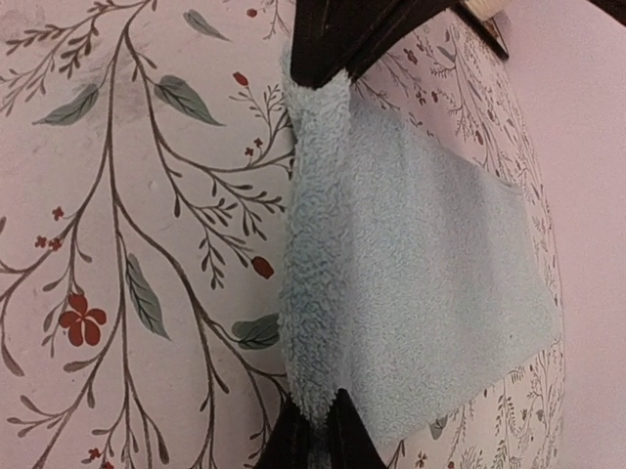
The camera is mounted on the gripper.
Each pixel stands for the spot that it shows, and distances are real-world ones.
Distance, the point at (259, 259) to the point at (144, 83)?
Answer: 8.2 cm.
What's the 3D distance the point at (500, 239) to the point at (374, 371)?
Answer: 17.6 cm.
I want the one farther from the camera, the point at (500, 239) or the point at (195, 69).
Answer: The point at (500, 239).
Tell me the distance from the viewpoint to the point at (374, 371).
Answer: 12.6 cm.
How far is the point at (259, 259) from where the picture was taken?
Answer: 12.3 cm.
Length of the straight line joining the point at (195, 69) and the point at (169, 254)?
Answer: 7.8 cm.
